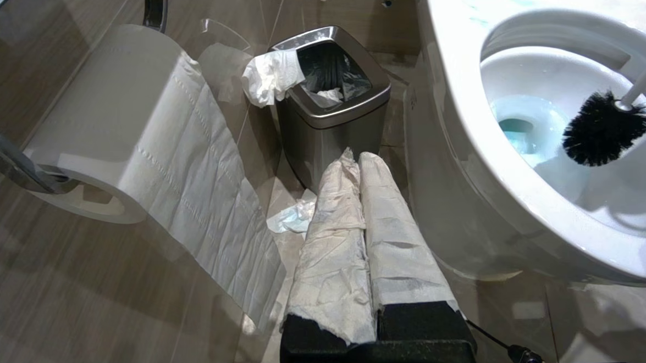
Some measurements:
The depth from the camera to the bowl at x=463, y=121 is 44.1 cm.
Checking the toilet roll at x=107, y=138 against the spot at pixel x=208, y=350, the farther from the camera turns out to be the spot at pixel x=208, y=350.
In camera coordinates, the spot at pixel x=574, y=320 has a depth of 69.9 cm.
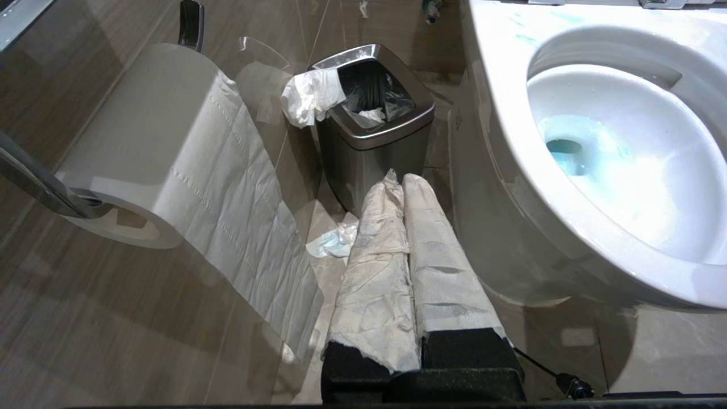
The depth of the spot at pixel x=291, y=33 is 61.0 cm.
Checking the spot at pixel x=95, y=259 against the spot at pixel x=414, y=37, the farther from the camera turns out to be the spot at pixel x=414, y=37.
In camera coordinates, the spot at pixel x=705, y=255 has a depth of 43.2 cm.
